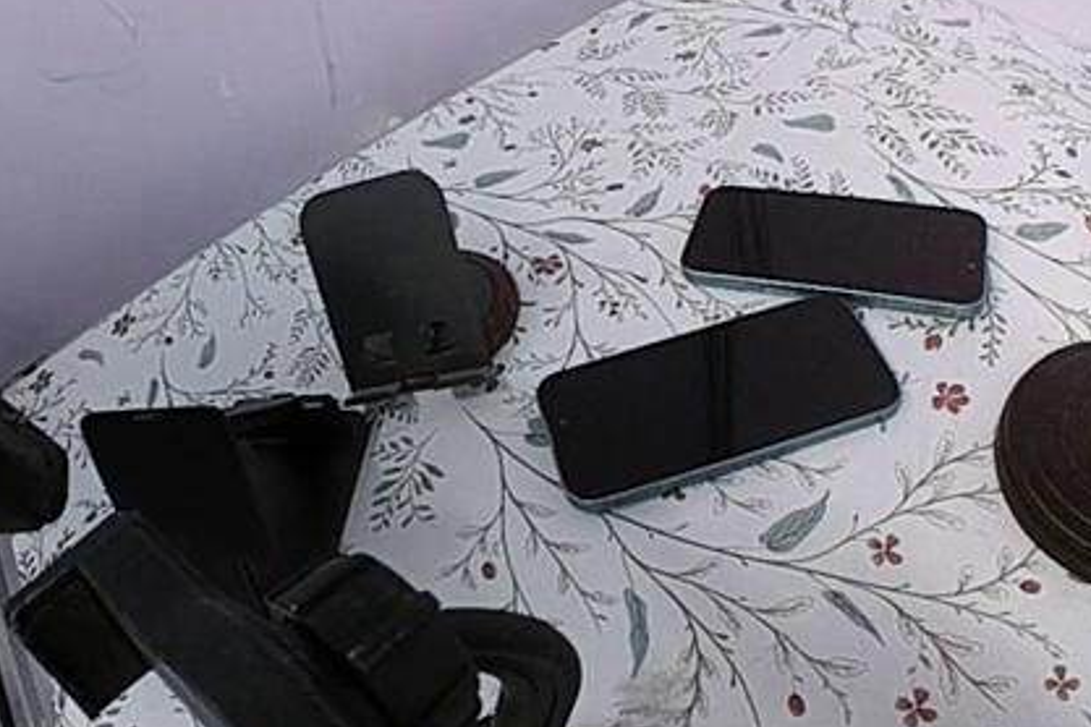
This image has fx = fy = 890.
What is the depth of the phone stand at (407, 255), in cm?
40.3
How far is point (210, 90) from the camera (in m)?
0.573
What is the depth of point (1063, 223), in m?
0.361
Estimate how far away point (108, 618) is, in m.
0.107
